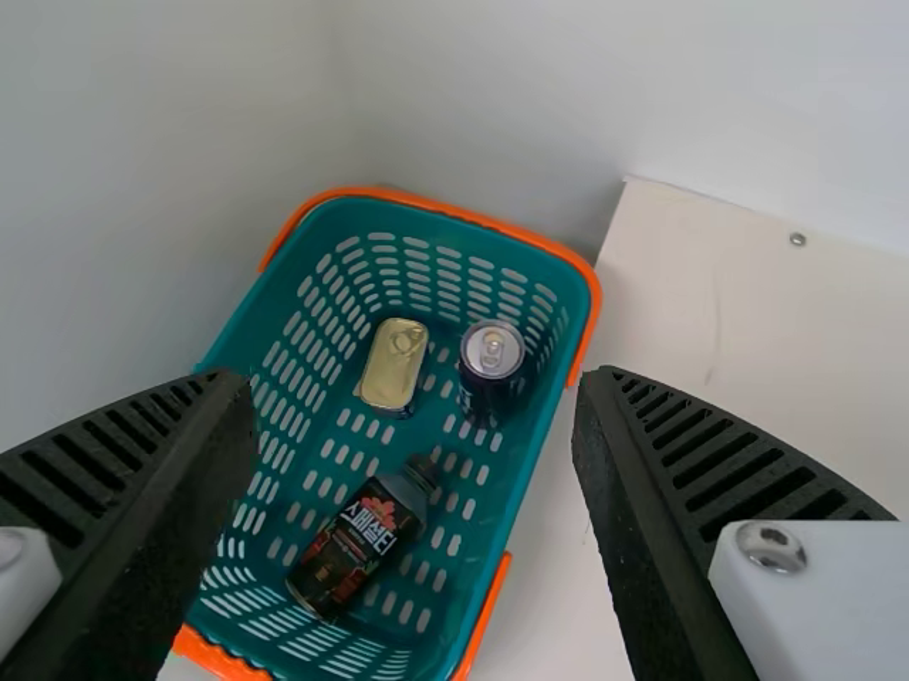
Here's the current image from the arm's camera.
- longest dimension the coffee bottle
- 0.151 m
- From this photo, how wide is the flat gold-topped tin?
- 0.056 m
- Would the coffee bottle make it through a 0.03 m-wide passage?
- no
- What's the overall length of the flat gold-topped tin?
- 0.102 m
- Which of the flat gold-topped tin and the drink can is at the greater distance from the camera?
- the flat gold-topped tin
